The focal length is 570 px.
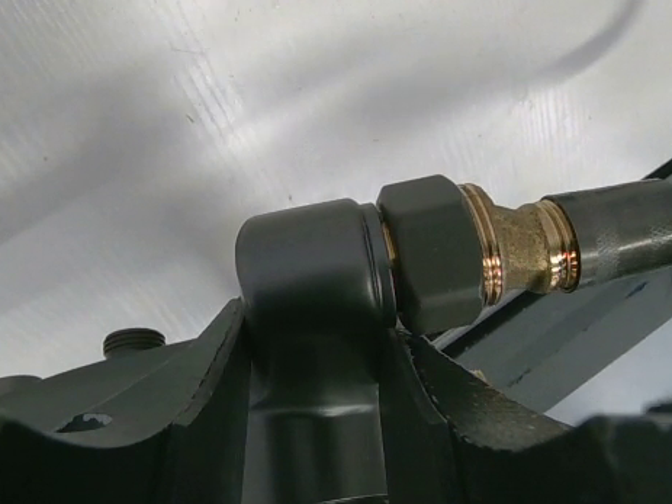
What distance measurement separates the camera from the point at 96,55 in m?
0.193

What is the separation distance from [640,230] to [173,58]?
163 mm

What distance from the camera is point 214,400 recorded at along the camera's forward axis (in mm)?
89

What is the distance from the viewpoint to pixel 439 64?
0.260 m

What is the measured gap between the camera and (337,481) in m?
0.128

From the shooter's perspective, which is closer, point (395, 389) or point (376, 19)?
point (395, 389)

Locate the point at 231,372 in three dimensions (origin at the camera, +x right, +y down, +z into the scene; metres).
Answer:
(-0.019, 0.022, 0.105)

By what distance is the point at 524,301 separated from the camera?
386 mm

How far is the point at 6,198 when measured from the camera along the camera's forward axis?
0.201m

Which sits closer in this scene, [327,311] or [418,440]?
[418,440]

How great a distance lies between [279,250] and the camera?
0.119 metres

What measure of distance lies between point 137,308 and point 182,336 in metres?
0.028

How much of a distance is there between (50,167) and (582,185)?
11.68 inches

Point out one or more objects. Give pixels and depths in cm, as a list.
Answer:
- table [74, 108]: 19.8 cm
- dark nut [430, 253]: 11.8 cm
- fitting [306, 275]: 11.7 cm

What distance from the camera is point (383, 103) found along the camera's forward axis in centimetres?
25.7

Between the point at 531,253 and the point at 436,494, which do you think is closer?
the point at 436,494

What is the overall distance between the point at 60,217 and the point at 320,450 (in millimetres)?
144

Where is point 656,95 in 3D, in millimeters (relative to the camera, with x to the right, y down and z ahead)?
(193, -94, 343)
